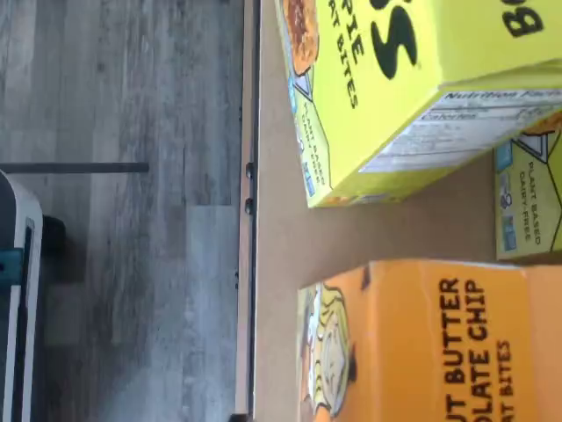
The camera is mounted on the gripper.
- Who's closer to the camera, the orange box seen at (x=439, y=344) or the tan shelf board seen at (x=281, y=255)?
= orange box
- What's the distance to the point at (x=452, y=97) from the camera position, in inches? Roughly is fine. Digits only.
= 5
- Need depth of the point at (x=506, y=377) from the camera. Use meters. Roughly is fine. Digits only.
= 0.11
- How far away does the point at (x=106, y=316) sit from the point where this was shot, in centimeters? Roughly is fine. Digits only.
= 94
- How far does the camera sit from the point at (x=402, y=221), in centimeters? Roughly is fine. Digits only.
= 28
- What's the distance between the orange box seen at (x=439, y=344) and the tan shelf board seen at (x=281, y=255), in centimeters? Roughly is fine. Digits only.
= 16
